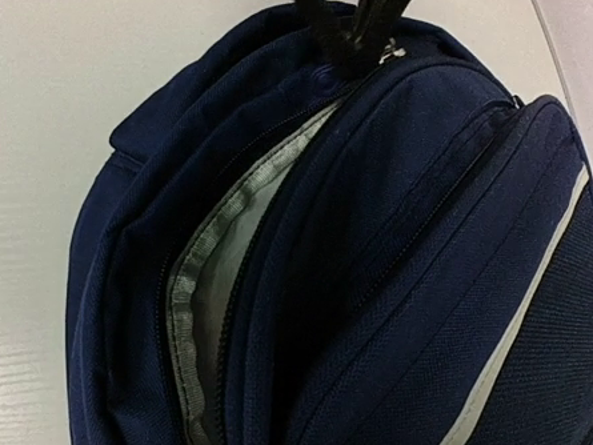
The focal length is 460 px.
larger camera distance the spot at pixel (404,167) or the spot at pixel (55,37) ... spot at pixel (55,37)
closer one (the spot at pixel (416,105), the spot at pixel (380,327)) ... spot at pixel (380,327)
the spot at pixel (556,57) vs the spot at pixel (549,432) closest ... spot at pixel (549,432)
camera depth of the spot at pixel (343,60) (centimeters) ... 17.3
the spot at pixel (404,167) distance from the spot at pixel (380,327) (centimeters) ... 5.9
